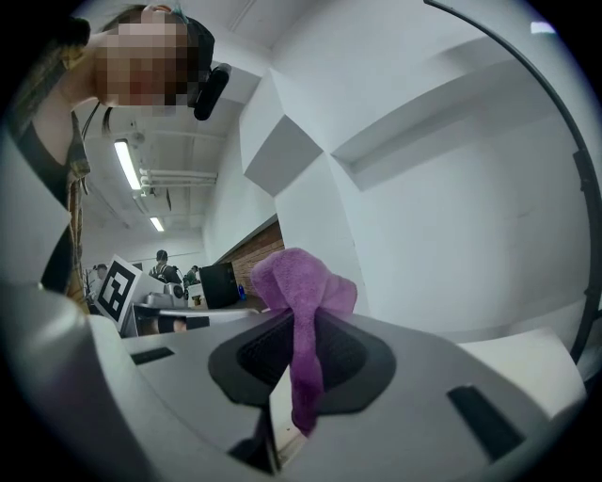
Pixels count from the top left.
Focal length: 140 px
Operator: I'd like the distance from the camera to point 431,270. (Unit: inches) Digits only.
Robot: 16.5
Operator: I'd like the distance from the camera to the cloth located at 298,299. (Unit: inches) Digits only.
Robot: 3.9
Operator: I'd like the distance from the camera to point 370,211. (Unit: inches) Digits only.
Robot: 22.9
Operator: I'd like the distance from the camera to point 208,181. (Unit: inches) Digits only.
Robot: 92.9
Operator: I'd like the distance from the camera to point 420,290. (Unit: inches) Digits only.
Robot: 17.7
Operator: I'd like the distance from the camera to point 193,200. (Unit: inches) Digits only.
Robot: 129.8
